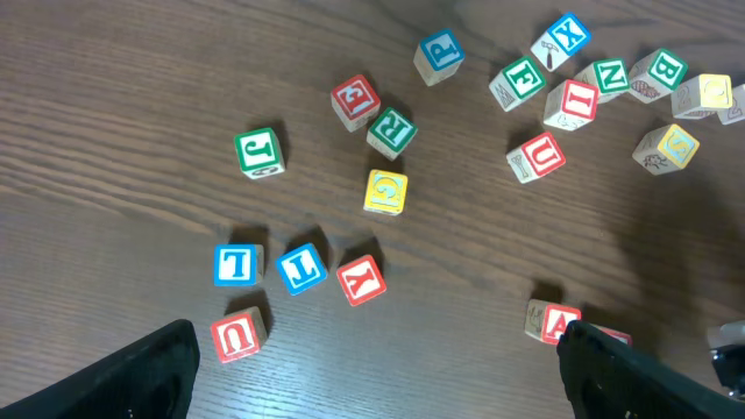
After swapping the positions of the cube at pixel (567, 36) and the red-lettered block at pixel (361, 278) in an editor, which side of the red-lettered block at pixel (361, 278) is the cube at pixel (567, 36) on, left or right?
Answer: Left
Working rightmost-first in the camera view, which should be grasped before the other, the red-lettered block at pixel (361, 278) or the cube at pixel (567, 36)?
Answer: The cube
